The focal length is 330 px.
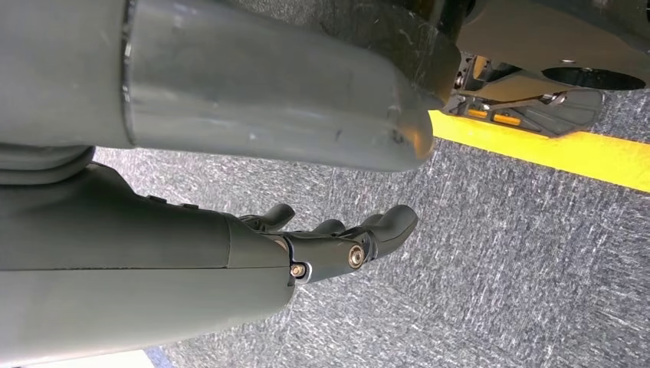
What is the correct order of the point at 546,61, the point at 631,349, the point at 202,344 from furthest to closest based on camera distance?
the point at 202,344 → the point at 631,349 → the point at 546,61

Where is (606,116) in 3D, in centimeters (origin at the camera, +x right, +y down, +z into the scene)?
(36.6, -9.4, 42.3)

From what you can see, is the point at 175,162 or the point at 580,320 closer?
the point at 580,320

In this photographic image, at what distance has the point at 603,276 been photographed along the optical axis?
0.43 metres

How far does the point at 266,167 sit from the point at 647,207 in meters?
0.69

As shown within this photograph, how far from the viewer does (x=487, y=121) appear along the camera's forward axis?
0.49 metres

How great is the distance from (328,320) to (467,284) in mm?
312

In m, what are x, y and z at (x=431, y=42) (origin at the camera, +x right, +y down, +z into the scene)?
(0.028, -0.038, 0.086)

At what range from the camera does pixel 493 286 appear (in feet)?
1.68

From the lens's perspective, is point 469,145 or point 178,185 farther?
point 178,185

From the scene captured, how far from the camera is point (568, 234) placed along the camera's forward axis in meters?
0.45

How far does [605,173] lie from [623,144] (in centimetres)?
4.0

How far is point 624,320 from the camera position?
41.9 centimetres

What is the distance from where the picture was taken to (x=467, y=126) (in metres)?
0.53

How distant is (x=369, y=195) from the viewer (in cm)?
64.7

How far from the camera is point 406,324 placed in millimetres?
601

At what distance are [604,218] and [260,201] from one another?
67.0cm

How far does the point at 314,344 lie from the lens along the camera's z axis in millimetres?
732

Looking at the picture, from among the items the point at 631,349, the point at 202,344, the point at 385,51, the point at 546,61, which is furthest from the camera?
the point at 202,344

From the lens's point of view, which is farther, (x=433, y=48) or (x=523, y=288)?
(x=523, y=288)

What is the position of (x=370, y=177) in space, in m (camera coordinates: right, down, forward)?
(0.091, -0.021, 0.647)

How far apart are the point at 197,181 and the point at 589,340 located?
0.97m

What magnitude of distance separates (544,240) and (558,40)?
1.412 ft
